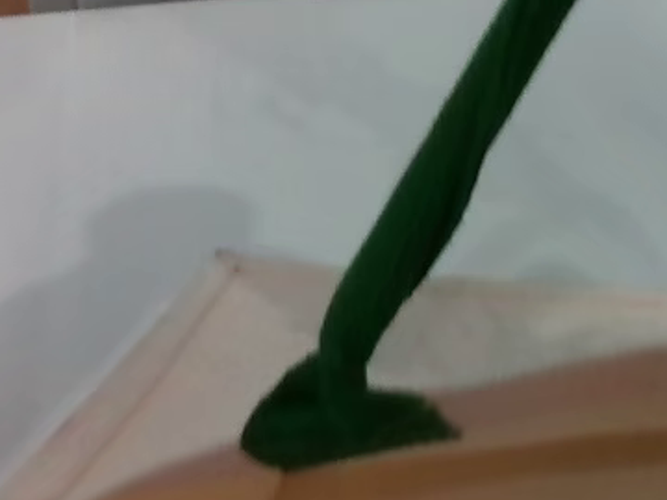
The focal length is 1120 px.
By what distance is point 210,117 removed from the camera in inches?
23.23

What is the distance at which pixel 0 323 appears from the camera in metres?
0.469

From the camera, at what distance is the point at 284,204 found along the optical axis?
1.716 feet

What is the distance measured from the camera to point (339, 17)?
67.6 cm

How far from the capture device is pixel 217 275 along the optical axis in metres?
0.482

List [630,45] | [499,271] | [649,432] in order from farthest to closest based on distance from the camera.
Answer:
[630,45]
[499,271]
[649,432]

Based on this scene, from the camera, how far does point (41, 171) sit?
55.9 cm

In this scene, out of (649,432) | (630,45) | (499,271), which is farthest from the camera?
(630,45)

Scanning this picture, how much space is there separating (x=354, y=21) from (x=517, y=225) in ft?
0.744

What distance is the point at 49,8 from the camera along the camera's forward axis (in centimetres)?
76.9

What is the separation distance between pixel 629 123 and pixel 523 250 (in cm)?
12.4

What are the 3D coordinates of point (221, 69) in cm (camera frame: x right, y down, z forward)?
(-6.2, -10.1, 63.2)

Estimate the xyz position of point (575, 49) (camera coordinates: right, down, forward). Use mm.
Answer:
(136, -113, 625)

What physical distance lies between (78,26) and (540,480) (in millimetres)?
451

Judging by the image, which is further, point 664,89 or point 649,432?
point 664,89

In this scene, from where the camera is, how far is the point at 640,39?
0.630m

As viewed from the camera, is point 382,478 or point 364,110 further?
point 364,110

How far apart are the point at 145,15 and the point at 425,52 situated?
177 millimetres

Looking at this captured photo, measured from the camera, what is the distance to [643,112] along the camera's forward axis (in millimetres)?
568

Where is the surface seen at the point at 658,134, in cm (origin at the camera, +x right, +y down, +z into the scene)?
(16.2, -5.8, 55.0)

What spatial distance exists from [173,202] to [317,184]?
2.67 inches

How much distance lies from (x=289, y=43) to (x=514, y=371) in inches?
12.48

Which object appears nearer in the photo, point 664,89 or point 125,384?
point 125,384
